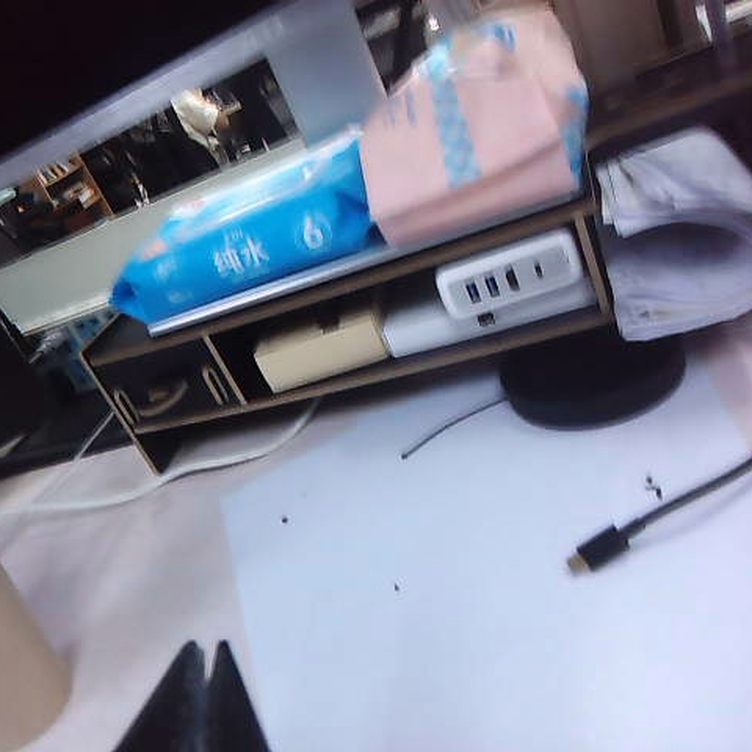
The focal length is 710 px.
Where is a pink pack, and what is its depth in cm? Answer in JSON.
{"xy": [473, 141], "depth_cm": 37.5}
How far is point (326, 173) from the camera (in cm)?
45.0
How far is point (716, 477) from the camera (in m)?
0.324
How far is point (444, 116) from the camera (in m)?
0.391
